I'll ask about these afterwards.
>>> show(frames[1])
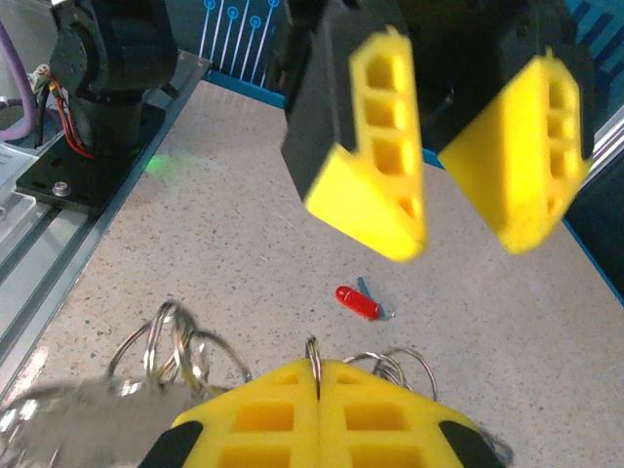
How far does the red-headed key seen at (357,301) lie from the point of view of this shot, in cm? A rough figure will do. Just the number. 37
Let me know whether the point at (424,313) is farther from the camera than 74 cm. No.
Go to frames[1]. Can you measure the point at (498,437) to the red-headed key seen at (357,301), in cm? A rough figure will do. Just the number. 17
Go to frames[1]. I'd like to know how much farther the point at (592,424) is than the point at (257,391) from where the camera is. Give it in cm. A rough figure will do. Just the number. 31
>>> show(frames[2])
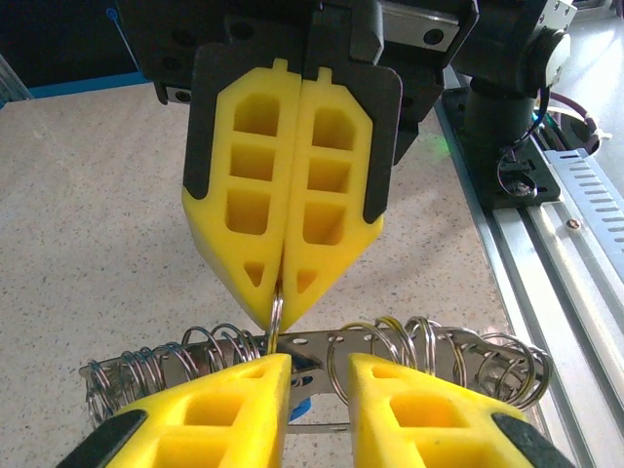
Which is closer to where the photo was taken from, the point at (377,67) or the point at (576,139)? point at (377,67)
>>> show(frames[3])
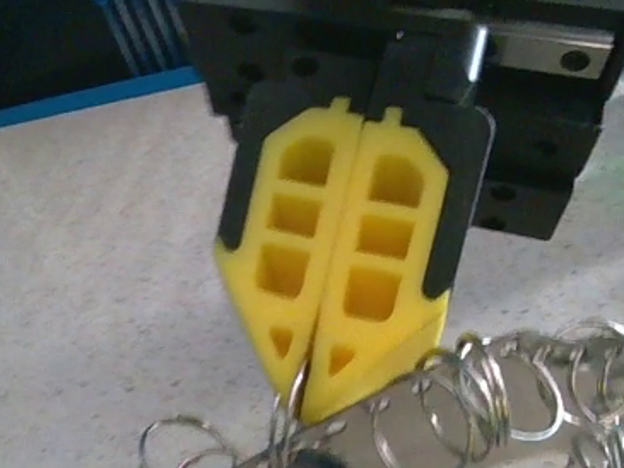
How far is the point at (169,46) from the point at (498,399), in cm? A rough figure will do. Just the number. 70
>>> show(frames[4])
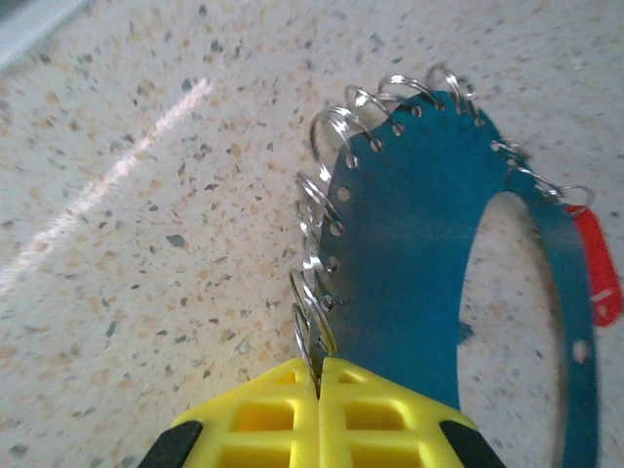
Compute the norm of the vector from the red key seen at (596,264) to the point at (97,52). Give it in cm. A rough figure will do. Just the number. 19
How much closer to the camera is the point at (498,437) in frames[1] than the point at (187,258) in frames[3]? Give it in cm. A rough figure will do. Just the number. 15
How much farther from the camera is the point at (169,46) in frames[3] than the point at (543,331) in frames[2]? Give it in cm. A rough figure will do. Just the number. 49
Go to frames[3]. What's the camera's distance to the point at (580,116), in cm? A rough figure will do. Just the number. 16
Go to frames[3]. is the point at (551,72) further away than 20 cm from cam No.
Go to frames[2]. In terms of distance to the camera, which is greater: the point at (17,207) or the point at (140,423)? point at (17,207)
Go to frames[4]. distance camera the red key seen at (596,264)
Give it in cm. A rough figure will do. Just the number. 15
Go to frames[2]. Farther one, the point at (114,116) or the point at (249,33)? point at (114,116)
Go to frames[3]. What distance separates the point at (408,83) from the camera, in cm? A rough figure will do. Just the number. 14
